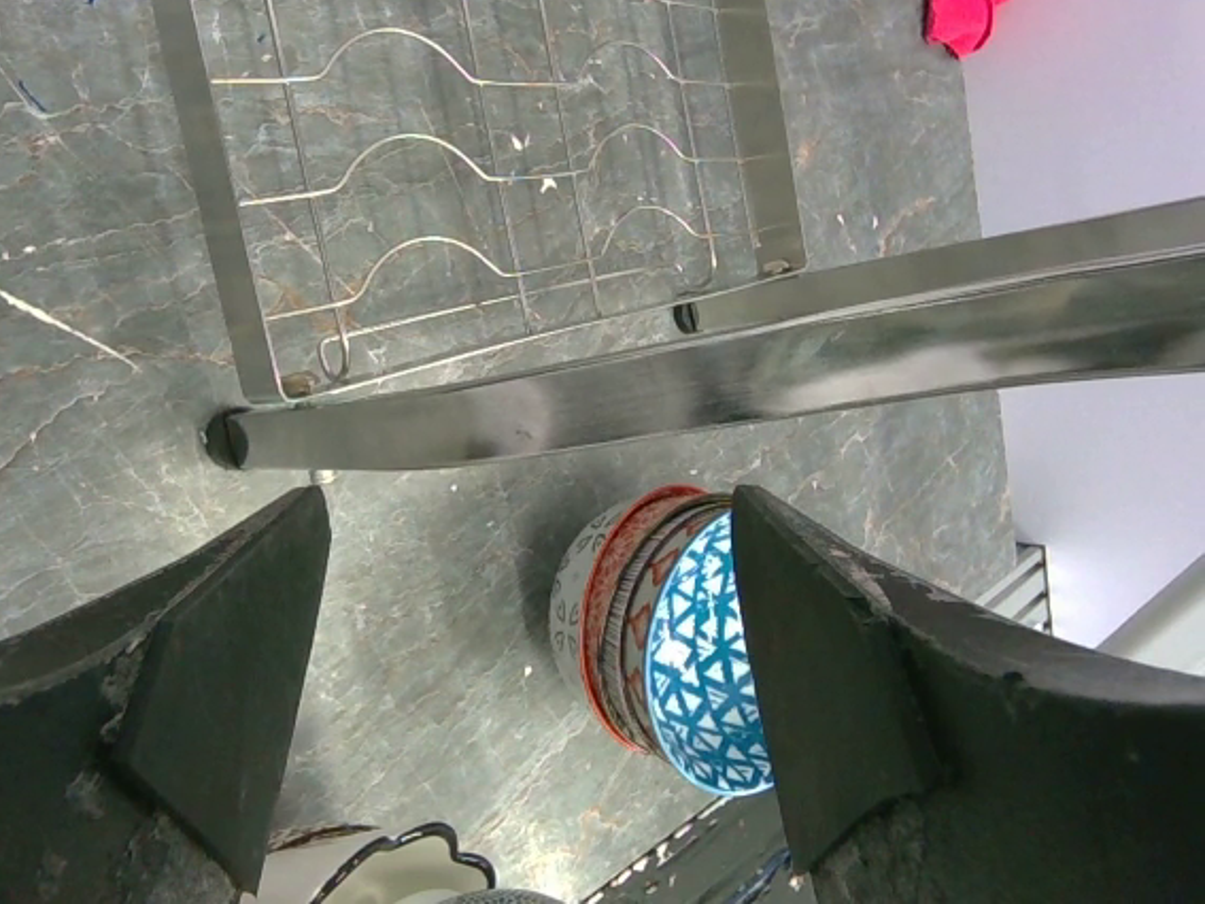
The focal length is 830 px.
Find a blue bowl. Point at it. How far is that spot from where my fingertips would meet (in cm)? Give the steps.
Where the fingertips would meet: pixel (524, 499), depth ≈ 14.9 cm
Blue bowl: pixel (698, 671), depth ≈ 30.8 cm
Forward = object depth - fingertip depth = 30.8 - 14.9 = 15.9 cm
Right of the fingertips ≈ 6.2 cm
Down from the fingertips ≈ 8.5 cm
Total distance = √(forward² + right² + down²) = √(15.9² + 6.2² + 8.5²) = 19.1 cm
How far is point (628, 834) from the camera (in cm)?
42.6
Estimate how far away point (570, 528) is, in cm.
40.8
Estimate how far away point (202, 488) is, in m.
0.296
